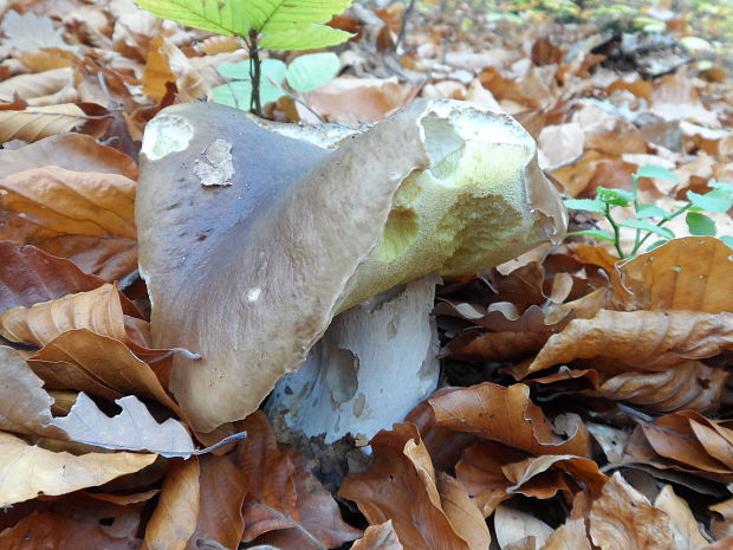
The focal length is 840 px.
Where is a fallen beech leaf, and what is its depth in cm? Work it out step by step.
Position in the image: (506, 419)
Edges: (432, 398), (588, 444)
Size in pixels = √((588 − 432)² + (444 − 398)²) = 163 px
True size ≈ 5.7 cm
Distance from the camera = focal length × true size ÷ size in pixels = 840 × 5.7 ÷ 163 = 29.4 cm
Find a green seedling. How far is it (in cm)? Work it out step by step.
Position in the image: (276, 78)
Edges: (212, 91), (339, 65)
Size in pixels = √((339 − 212)² + (91 − 65)²) = 130 px
True size ≈ 6.7 cm
Distance from the camera = focal length × true size ÷ size in pixels = 840 × 6.7 ÷ 130 = 43.3 cm
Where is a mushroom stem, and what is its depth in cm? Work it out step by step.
Position in the image: (364, 367)
Edges: (290, 428), (438, 280)
Size in pixels = √((438 − 290)² + (428 − 280)²) = 209 px
True size ≈ 8.1 cm
Distance from the camera = focal length × true size ÷ size in pixels = 840 × 8.1 ÷ 209 = 32.6 cm
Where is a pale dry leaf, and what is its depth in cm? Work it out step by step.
Position in the image: (125, 428)
Edges: (56, 419), (193, 442)
Size in pixels = √((193 − 56)² + (442 − 419)²) = 139 px
True size ≈ 4.2 cm
Distance from the camera = focal length × true size ÷ size in pixels = 840 × 4.2 ÷ 139 = 25.4 cm
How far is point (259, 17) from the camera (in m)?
0.34
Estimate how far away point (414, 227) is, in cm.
26.0
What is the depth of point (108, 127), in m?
0.42
